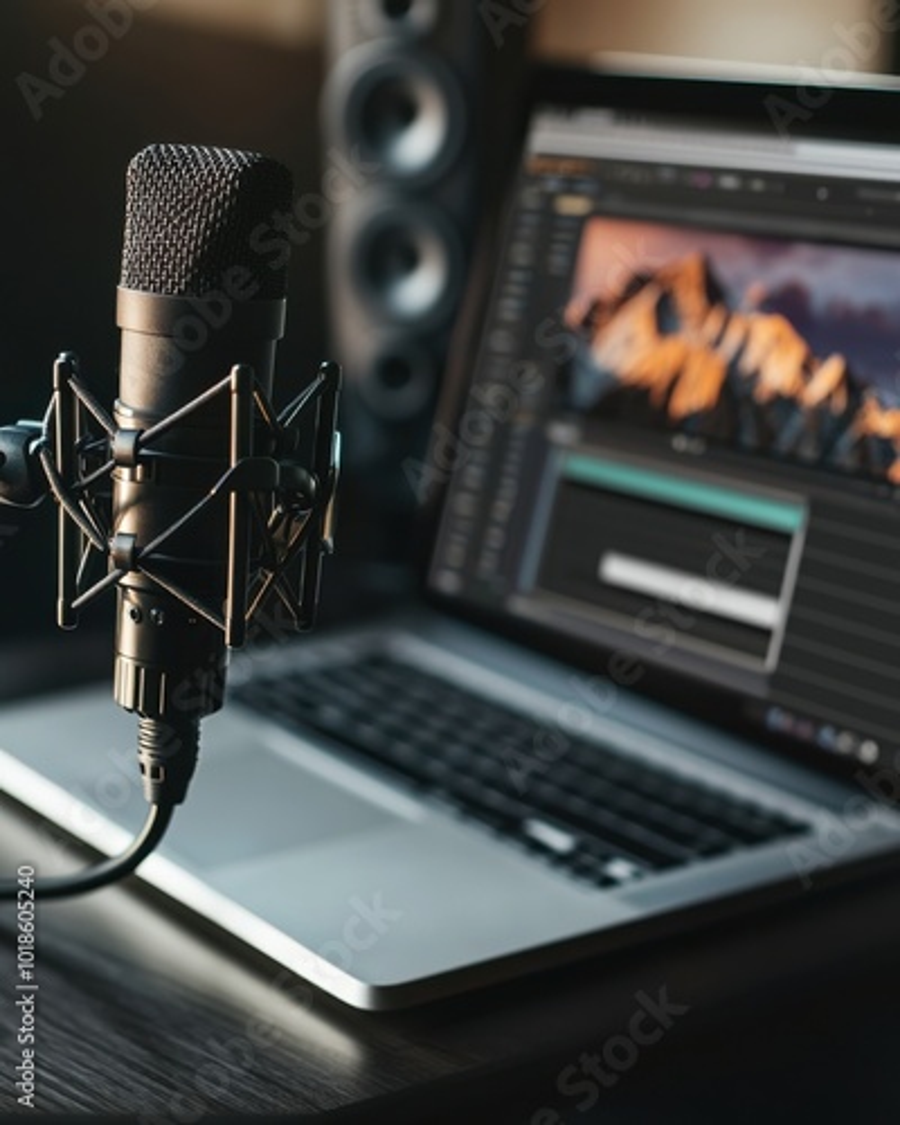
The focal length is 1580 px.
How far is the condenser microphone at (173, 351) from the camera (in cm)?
51.9
